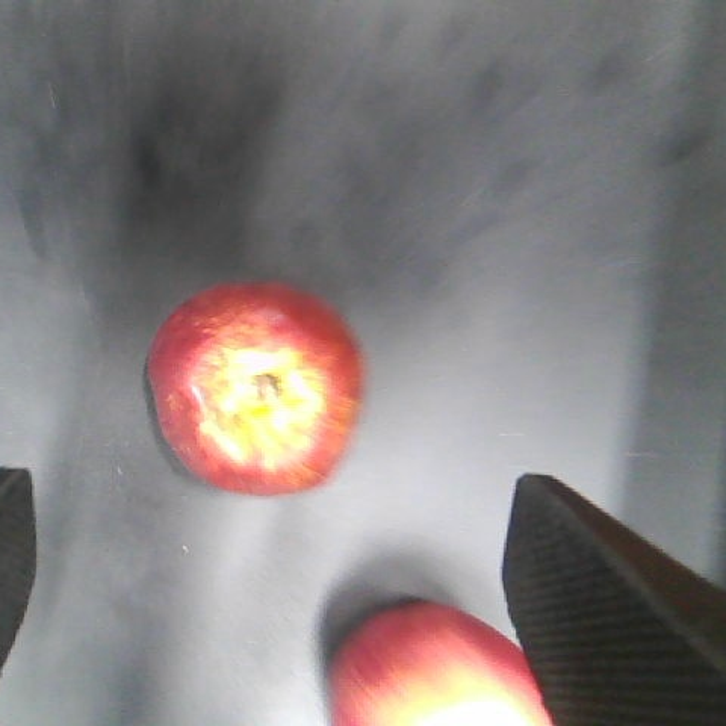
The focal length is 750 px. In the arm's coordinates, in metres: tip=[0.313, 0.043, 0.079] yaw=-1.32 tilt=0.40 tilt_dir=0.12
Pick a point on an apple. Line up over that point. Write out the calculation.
Apple: pixel (256, 387)
Where the gripper would land: (256, 448)
Error right in the image ≈ -0.001 m
Error up in the image ≈ 0.018 m
Image right, in the arm's axes = (cos(yaw), sin(yaw)) = (cos(-1.32), sin(-1.32)) = (0.248, -0.969)
Image up, in the arm's axes = (-sin(yaw), cos(yaw)) = (0.969, 0.248)
Move = error right × image right + error up × image up = -0.001 × (0.248, -0.969) + 0.018 × (0.969, 0.248) = (0.017, 0.005) m
New position = tip + move = (0.313, 0.043) + (0.017, 0.005) = (0.330, 0.048) m
Distance to move = √(0.017² + 0.005²) = 0.018 m
Already lined up (within 0.02 m)? 0.018 < 0.02, so yes
